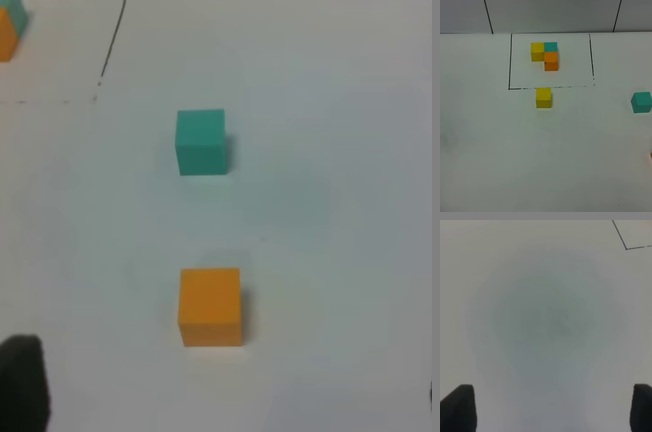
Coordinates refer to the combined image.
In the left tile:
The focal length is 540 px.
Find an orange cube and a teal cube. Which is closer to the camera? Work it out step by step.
Orange cube: at (210, 305), depth ~ 34.9 cm
Teal cube: at (201, 141), depth ~ 44.1 cm
Comparison: 34.9 < 44.1
Closer: orange cube
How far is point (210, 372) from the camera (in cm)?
36.0
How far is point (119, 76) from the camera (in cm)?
56.7
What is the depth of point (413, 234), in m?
0.421
